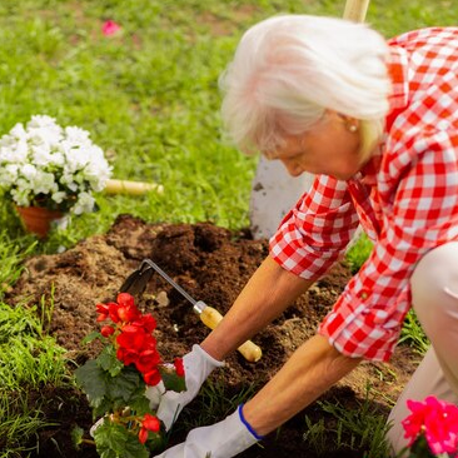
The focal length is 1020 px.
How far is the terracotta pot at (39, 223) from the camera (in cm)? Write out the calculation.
Endpoints: (15, 207), (62, 218)
Physical span ≈ 19.2 cm
Span in the image = √((62 - 15)² + (218 - 207)²) = 48 px
Depth = focal length · physical span / span in the image = 1020 · 19.2 / 48 = 408.0 cm
